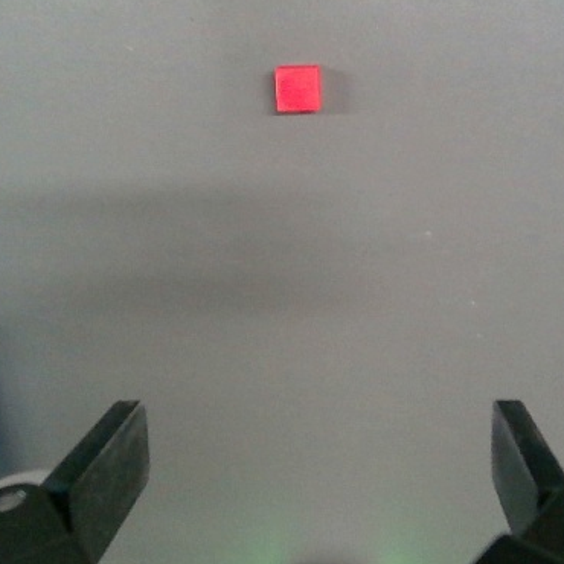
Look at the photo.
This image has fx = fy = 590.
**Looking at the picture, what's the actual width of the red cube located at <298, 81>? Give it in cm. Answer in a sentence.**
To grasp the red cube located at <298, 81>, the gripper must open about 3.8 centimeters.

